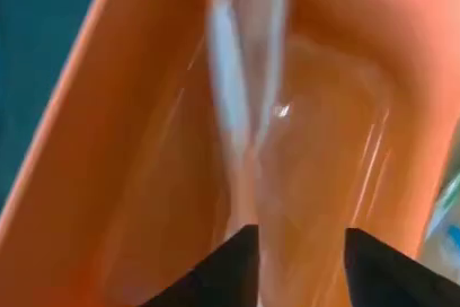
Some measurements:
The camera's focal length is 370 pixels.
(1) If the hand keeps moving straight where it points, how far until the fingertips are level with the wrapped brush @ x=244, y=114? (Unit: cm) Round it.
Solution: 6 centimeters
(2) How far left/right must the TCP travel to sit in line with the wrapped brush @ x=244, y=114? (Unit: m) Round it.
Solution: 0.02 meters left
